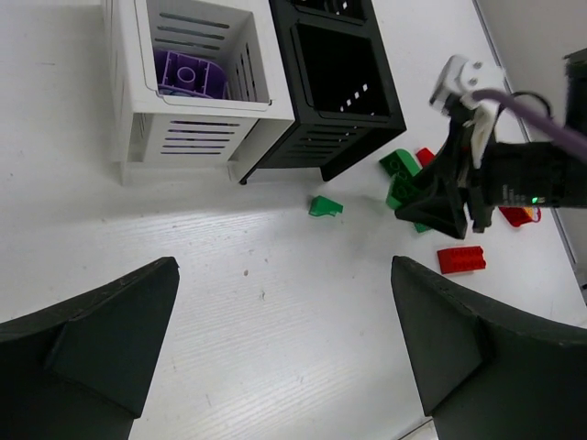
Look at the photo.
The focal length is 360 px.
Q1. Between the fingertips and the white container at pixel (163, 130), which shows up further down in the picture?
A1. the fingertips

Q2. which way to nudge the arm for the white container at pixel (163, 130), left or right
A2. left

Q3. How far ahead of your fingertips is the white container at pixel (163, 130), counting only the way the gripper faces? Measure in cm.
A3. 13.1

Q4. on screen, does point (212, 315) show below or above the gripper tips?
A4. below

